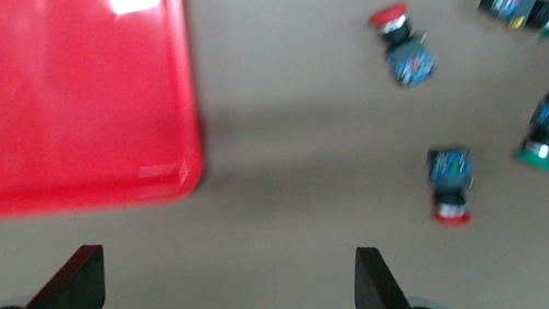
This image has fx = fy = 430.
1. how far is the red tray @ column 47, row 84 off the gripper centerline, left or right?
It's 211 millimetres left.
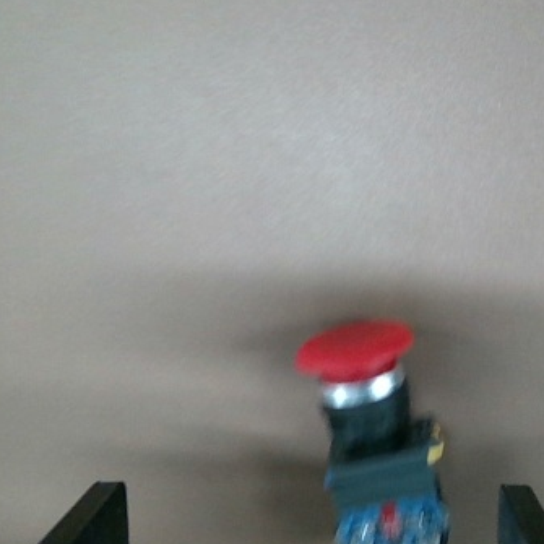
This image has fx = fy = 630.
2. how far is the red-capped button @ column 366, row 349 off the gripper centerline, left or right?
It's 14 millimetres right.
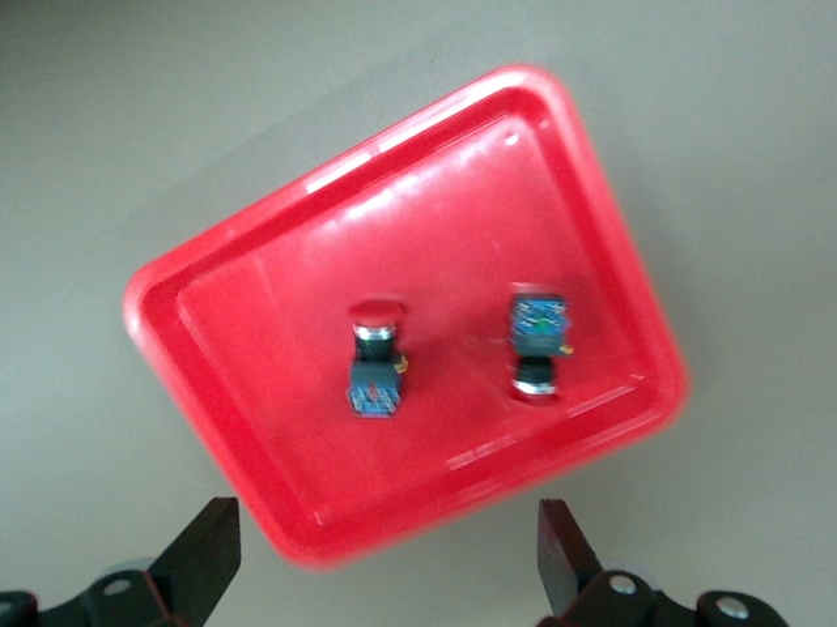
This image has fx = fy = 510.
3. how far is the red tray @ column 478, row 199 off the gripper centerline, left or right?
It's 48 millimetres right.
